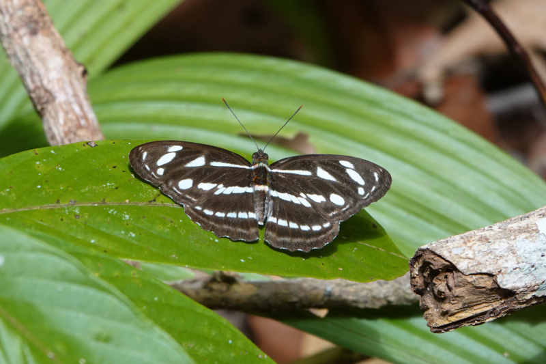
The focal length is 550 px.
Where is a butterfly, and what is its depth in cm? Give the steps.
Pixel: (262, 190)
Edges: (133, 168), (379, 199)
Size in the image = √((379 − 133)² + (199 − 168)²) = 248 px
Actual size ≈ 5.6 cm
Distance from the camera = focal length × actual size ÷ size in the image = 550 × 5.6 ÷ 248 = 12.4 cm
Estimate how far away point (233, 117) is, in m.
0.162
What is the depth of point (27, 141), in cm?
16.8
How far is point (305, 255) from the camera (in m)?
0.109
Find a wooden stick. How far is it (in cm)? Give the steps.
Pixel: (293, 292)
Edges: (170, 284), (418, 296)
Size in the image = √((418 − 170)² + (296 − 284)²) = 248 px
Actual size ≈ 5.8 cm
Distance from the camera = focal length × actual size ÷ size in the image = 550 × 5.8 ÷ 248 = 12.9 cm
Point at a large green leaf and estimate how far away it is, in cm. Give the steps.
Pixel: (332, 124)
Edges: (24, 120), (544, 194)
Size in the image = √((544 − 24)² + (194 − 120)²) = 525 px
Actual size ≈ 15.4 cm
Distance from the camera = focal length × actual size ÷ size in the image = 550 × 15.4 ÷ 525 = 16.1 cm
